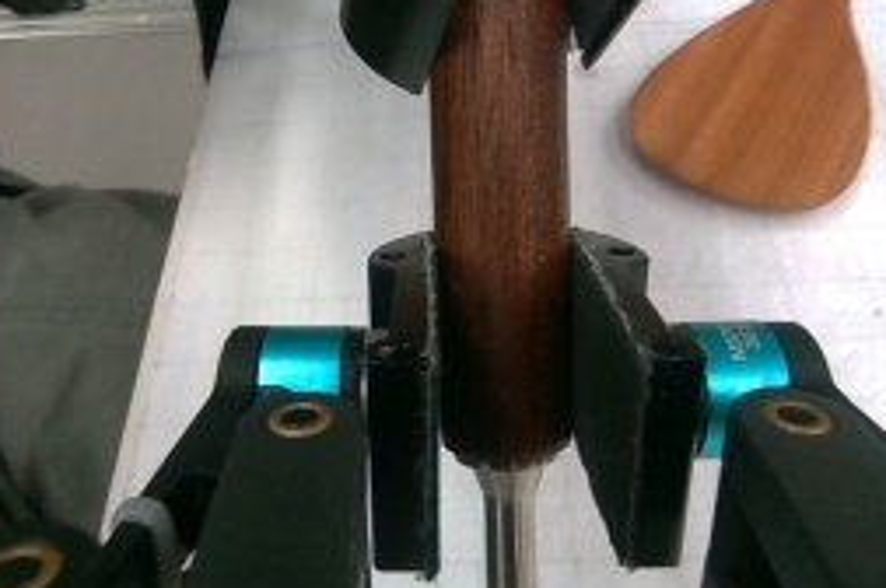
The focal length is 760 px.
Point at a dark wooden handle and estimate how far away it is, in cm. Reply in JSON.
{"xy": [499, 103], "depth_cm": 8.8}
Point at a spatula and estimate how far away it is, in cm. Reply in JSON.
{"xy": [751, 110], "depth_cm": 25.9}
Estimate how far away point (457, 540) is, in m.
0.192
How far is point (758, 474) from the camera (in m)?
0.063
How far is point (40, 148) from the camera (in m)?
1.242
